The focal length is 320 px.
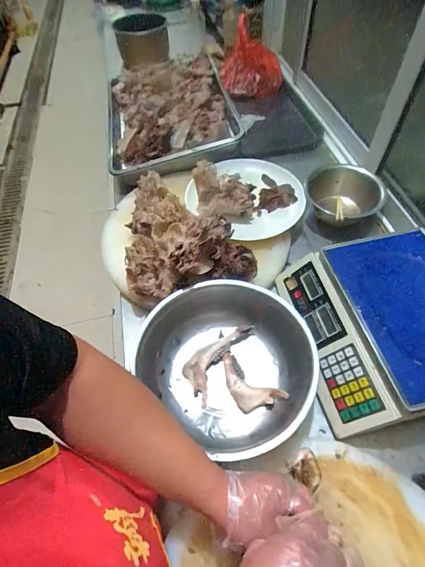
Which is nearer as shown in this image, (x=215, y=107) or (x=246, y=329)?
(x=246, y=329)

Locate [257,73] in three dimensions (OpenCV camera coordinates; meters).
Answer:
(0.158, -0.737, 1.120)

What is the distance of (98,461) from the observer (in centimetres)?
35.3

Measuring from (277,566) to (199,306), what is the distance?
0.421 meters

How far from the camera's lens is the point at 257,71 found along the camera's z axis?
1124mm

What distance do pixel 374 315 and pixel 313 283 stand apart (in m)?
0.127

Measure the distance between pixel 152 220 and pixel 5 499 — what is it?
565 mm

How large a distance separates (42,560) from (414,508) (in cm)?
48.3

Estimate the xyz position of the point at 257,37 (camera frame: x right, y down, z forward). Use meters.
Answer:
(0.183, -0.986, 1.282)

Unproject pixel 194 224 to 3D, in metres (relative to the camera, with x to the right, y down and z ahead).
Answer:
(-0.035, -0.115, 0.623)

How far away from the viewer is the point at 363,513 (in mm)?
459

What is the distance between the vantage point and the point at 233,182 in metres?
0.733

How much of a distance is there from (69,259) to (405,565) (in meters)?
2.013

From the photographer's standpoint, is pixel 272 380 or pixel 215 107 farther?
pixel 215 107

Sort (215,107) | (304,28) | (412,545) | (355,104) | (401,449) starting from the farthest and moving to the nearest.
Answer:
(355,104), (304,28), (215,107), (401,449), (412,545)

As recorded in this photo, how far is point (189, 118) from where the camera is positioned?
0.937 m

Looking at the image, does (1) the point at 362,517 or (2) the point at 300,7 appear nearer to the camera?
(1) the point at 362,517

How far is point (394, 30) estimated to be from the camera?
3.710 feet

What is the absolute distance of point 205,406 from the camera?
1.893ft

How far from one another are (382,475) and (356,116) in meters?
1.429

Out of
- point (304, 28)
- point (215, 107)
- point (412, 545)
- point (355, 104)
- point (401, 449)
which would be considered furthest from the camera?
point (355, 104)

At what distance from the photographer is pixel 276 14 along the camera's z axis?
1141 mm

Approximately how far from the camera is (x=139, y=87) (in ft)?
3.449
